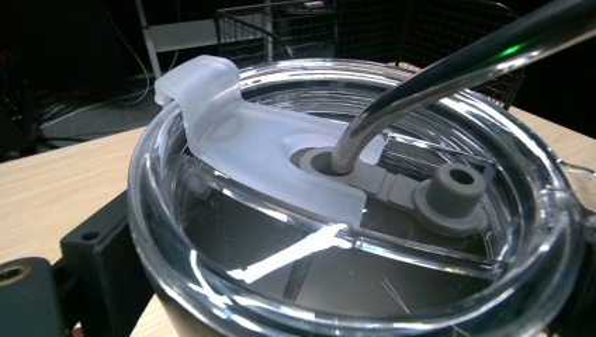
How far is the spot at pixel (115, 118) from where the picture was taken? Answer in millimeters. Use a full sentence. Seen from the camera, the spot at pixel (115, 118) lies at a depth of 1683 millimeters.
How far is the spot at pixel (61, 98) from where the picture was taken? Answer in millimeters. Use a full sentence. Seen from the camera, the spot at pixel (61, 98) lies at a depth of 1842 millimeters.
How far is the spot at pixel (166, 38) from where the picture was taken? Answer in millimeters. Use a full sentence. Seen from the camera, the spot at pixel (166, 38) lies at a depth of 1778 millimeters.
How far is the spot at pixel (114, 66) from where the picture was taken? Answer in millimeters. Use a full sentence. Seen from the camera, the spot at pixel (114, 66) lies at a depth of 1543 millimeters.
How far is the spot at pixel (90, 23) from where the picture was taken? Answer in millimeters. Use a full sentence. Seen from the camera, the spot at pixel (90, 23) lies at a depth of 1403 millimeters.
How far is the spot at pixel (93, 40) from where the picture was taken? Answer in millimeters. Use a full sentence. Seen from the camera, the spot at pixel (93, 40) lies at a depth of 1454 millimeters.
